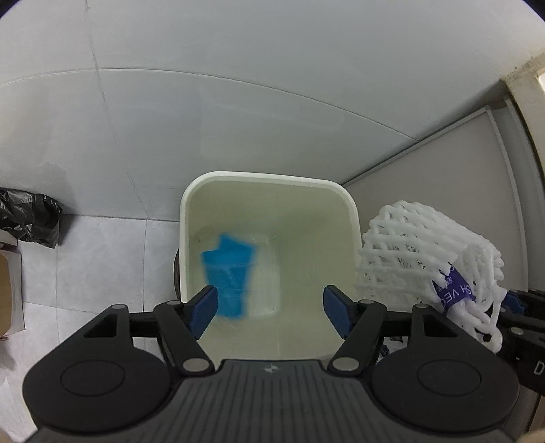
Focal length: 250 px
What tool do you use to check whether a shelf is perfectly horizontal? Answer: A spirit level
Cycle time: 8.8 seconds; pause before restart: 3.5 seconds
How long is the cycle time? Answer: 8.8 seconds
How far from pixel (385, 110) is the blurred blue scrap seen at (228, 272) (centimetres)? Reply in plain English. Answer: About 31.0 centimeters.
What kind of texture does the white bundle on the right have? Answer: Open, net-like mesh
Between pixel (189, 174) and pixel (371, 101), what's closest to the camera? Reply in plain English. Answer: Pixel (371, 101) sits closer.
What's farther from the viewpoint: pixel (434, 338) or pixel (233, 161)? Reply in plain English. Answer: Pixel (233, 161), by depth.
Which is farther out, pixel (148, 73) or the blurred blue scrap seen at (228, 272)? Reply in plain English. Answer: The blurred blue scrap seen at (228, 272), I'd say.
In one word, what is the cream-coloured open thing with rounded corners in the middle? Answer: Bin
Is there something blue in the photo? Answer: Yes, there is
